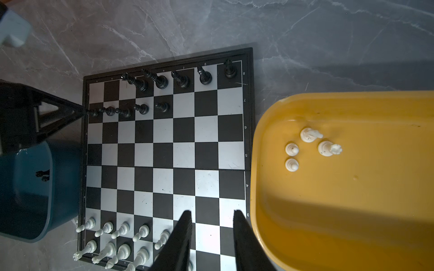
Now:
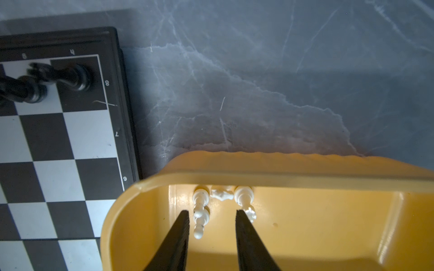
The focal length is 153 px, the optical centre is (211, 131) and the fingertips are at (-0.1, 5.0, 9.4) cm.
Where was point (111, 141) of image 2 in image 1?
[241, 104]
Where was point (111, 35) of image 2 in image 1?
[250, 51]
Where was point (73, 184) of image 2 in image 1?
[213, 131]
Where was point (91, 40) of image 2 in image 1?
[240, 54]
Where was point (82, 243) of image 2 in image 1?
[209, 173]
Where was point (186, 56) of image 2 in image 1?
[283, 61]
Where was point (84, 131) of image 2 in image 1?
[226, 99]
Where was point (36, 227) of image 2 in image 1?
[184, 159]
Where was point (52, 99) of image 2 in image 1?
[213, 83]
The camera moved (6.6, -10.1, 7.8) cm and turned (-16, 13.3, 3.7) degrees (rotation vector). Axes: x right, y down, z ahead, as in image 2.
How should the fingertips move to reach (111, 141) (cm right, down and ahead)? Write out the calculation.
Match in image 1: (241, 104)
Lens distortion: small
Without the rotation = (241, 104) rotated by (16, -13.3, -3.7) degrees = (203, 56)
Shift in x = 203 - 111 = 92 px
Pixels from centre = 203 - 211 = -8 px
Depth = (focal length × move right - pixels from centre × move ahead) / shift = (153 × 6.6 - (-8) × 7.8) / 92 = (1009.8 - (-62.4)) / 92 = 1072.2 / 92 = 11.7 cm
Right of the camera = (x - centre x) × depth / focal length = (111 - 211) × 11.7 / 153 = -7.6 cm
Down from the camera = (y - centre y) × depth / focal length = (141 - 131) × 11.7 / 153 = 0.8 cm
Offset = (right, down, depth) - fingertips = (-7.6, 0.8, 11.7) - (-0.1, 5.0, 9.4) = (-7.5, -4.2, 2.3) cm
Would closing now pinch that exact spot? no
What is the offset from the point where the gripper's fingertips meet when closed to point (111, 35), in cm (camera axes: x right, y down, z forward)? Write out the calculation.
Match in image 1: (250, 51)
Lens distortion: small
Without the rotation = (250, 51) rotated by (16, -13.3, -3.7) degrees = (210, -13)
Shift in x = 210 - 111 = 99 px
Pixels from centre = 210 - 211 = -1 px
Depth = (focal length × move right - pixels from centre × move ahead) / shift = (153 × 6.6 - (-1) × 7.8) / 99 = (1009.8 - (-7.8)) / 99 = 1017.6 / 99 = 10.3 cm
Right of the camera ≈ -6.8 cm
Down from the camera ≈ -6.1 cm
Offset = (right, down, depth) - fingertips = (-6.8, -6.1, 10.3) - (-0.1, 5.0, 9.4) = (-6.7, -11.1, 0.9) cm
Would closing now pinch that exact spot? no
